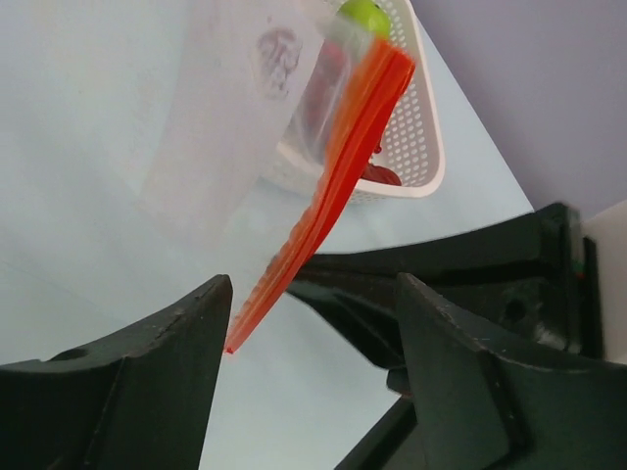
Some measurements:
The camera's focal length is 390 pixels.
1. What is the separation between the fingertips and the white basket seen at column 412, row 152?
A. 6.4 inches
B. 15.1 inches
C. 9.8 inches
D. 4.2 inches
B
